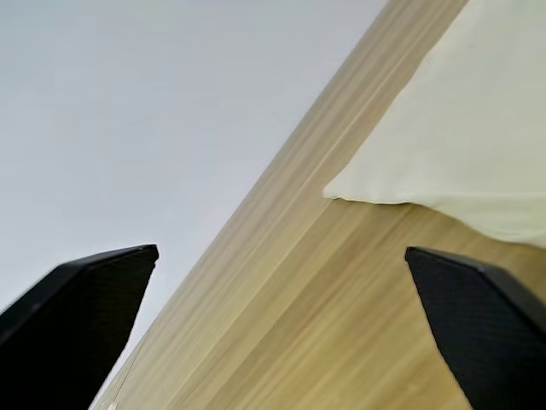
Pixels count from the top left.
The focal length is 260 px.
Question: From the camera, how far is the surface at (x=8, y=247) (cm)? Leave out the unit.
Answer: 55.8

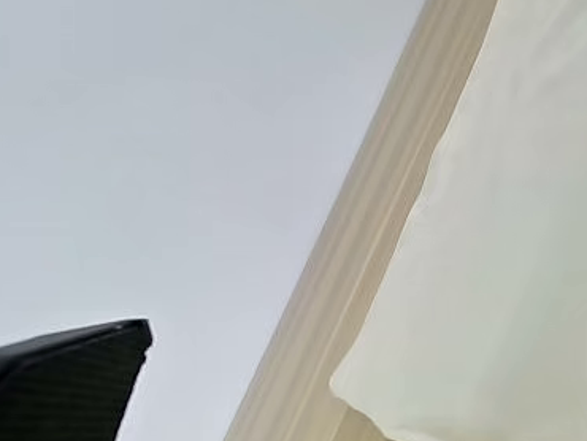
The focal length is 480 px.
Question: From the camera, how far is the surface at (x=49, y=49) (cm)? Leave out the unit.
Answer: 60.8

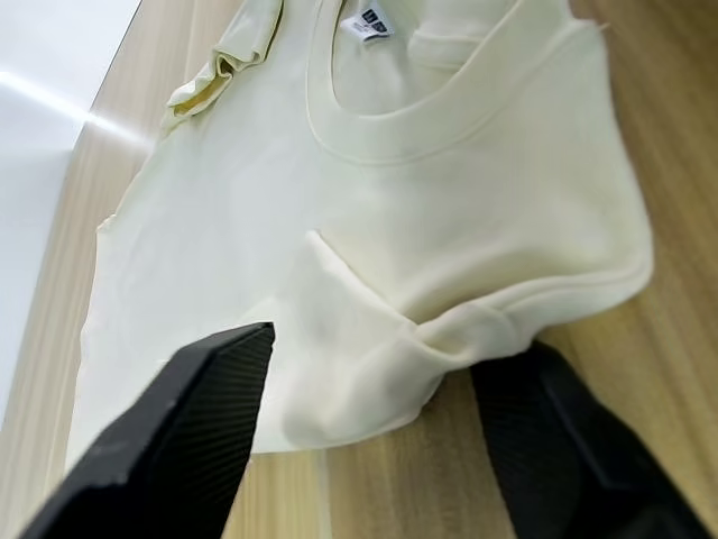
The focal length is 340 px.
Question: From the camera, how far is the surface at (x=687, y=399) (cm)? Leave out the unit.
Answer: 7.7

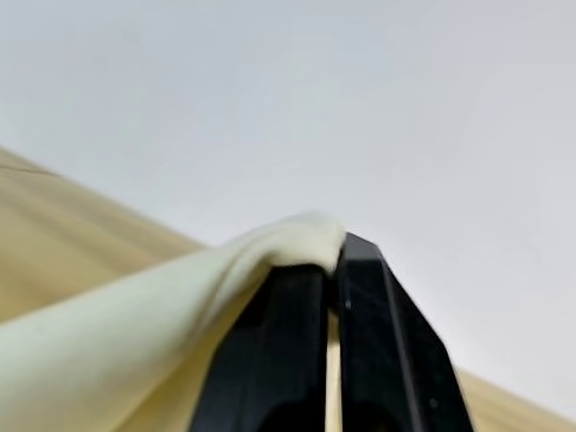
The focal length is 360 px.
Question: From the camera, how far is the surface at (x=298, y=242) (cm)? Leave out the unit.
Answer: 7.3

